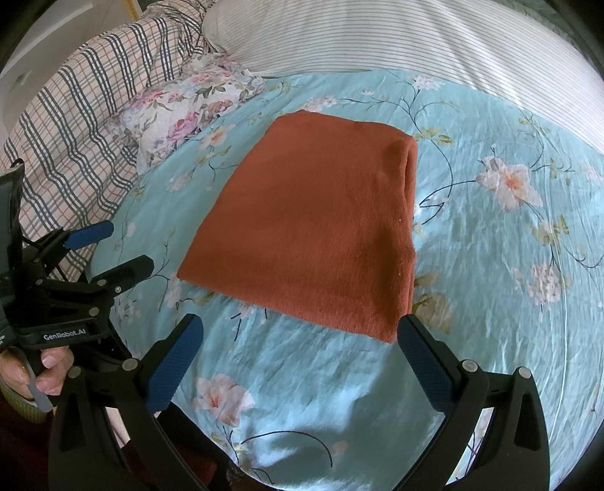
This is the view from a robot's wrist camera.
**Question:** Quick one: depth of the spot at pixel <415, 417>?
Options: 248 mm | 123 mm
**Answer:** 123 mm

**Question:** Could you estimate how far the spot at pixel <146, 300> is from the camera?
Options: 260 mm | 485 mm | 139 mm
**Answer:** 260 mm

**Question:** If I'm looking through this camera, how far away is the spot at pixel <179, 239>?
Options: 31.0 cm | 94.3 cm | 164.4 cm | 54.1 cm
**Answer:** 31.0 cm

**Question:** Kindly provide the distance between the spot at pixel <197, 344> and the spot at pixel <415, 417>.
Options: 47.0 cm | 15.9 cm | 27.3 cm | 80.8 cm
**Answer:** 15.9 cm

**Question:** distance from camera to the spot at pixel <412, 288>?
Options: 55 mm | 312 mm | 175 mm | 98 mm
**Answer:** 175 mm

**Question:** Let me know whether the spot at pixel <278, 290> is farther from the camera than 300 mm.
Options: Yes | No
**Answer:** No

